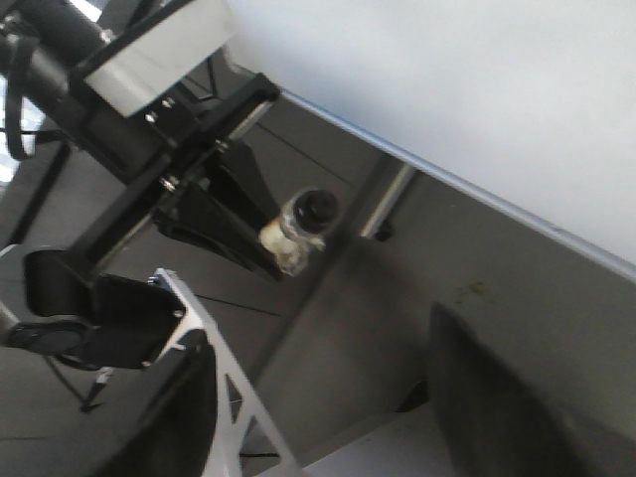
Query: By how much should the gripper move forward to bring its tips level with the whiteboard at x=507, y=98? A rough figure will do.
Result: 290 mm.
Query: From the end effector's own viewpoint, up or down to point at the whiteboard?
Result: Up.
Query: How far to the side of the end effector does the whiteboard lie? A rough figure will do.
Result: 142 mm right.
